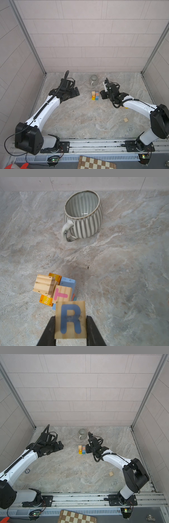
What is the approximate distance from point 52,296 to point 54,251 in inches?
5.96

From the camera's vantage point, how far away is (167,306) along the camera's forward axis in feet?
0.686

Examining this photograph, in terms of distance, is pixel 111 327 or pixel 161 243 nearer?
pixel 111 327

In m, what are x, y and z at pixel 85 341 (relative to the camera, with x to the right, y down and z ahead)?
(0.001, 0.050, 0.061)

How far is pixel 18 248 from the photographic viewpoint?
30.0cm

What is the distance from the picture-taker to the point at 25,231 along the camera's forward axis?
1.074ft

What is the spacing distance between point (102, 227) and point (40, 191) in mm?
326

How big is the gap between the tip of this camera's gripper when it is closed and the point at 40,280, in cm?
9.4

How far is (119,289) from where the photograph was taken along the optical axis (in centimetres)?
22.7

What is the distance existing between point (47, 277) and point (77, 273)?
10.3 cm

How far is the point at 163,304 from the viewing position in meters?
0.211

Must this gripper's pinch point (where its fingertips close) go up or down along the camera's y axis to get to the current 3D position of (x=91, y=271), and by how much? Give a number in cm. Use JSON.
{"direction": "up", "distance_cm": 3.1}

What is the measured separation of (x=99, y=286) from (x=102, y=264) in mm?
55

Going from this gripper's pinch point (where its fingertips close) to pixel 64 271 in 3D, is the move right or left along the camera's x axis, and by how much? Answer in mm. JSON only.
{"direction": "left", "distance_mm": 42}

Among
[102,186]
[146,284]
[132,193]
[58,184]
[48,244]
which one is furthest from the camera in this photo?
[58,184]

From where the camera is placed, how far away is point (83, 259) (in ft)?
0.867

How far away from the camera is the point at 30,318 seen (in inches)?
8.33

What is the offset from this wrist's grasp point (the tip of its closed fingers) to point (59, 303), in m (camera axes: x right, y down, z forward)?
(-0.011, -0.018, 0.000)

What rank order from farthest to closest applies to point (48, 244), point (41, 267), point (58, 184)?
1. point (58, 184)
2. point (48, 244)
3. point (41, 267)

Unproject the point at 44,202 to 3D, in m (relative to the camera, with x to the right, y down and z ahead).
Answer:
(-0.164, -0.222, 0.378)

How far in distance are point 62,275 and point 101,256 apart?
0.379 ft

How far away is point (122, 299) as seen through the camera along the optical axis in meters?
0.219

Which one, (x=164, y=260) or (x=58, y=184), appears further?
(x=58, y=184)

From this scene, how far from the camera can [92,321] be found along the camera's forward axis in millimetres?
83

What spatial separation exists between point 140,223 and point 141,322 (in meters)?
0.232

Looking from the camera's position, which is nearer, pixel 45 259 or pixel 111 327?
pixel 111 327

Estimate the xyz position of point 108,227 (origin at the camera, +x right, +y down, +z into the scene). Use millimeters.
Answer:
(67, -91, 299)
